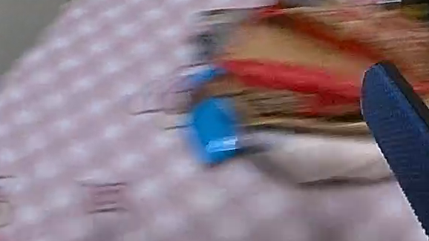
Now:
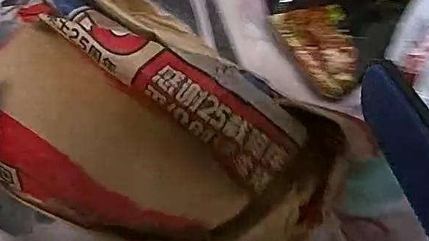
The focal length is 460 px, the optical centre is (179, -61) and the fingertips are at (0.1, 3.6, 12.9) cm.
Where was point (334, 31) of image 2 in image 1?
[416, 19]
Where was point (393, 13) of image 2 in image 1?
out of view
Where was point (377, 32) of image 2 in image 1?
out of view
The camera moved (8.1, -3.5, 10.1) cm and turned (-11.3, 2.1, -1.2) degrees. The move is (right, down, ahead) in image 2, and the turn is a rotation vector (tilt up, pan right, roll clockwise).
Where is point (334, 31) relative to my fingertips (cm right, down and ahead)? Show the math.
In image 1: (416, 19)
Lens distortion: too large to triangulate
Depth by eye ≈ 17.0 cm
Right of the camera ≈ 6.1 cm
Down from the camera ≈ 3.6 cm
From the fingertips = (right, down, depth) - fingertips = (6.1, 3.6, 17.0) - (0.1, 3.6, 12.9) = (6.0, 0.0, 4.1) cm
Between the fingers? no
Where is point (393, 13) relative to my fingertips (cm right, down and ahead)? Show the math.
In image 1: out of view, so can't triangulate
Depth by eye ≈ 16.8 cm
Right of the camera ≈ 8.5 cm
Down from the camera ≈ 3.0 cm
From the fingertips = (right, down, depth) - fingertips = (8.5, 3.0, 16.8) - (0.1, 3.6, 12.9) = (8.4, -0.6, 3.9) cm
Between the fingers? no
